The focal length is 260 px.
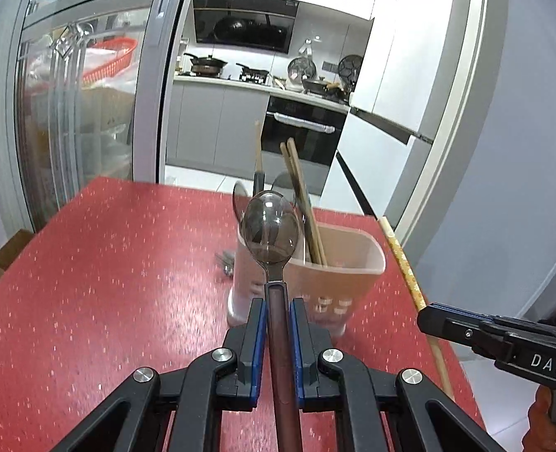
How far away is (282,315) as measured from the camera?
0.12 m

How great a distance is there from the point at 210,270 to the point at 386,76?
3.032 ft

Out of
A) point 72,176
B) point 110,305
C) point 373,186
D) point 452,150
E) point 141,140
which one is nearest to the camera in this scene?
point 110,305

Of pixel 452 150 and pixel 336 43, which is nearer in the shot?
pixel 452 150

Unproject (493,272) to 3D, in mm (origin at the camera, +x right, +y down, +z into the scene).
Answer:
(666, 131, 572)

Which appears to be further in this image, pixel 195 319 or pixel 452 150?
pixel 452 150

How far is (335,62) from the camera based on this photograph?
1913 millimetres

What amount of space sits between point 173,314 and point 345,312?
208 mm

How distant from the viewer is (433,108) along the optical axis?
50.9cm

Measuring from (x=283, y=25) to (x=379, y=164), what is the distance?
72.97 inches

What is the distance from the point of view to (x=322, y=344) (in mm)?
86

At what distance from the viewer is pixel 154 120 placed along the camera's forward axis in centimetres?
49.6

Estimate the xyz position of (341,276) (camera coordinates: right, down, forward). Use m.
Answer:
(0.060, 0.048, 0.234)

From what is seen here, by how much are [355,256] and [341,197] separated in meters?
0.86

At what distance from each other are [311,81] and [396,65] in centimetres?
119.2

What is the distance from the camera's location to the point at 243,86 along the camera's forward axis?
5.460 feet

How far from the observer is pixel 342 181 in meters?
1.18

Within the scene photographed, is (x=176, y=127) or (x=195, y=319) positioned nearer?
(x=195, y=319)

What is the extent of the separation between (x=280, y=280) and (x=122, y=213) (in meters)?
0.44

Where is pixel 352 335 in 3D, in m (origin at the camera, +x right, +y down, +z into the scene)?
(0.103, 0.150, 0.319)

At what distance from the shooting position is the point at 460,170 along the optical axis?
0.44 m

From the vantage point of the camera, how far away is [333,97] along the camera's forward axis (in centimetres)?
179.6

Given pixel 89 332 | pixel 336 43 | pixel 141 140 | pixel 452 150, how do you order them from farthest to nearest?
1. pixel 336 43
2. pixel 141 140
3. pixel 452 150
4. pixel 89 332
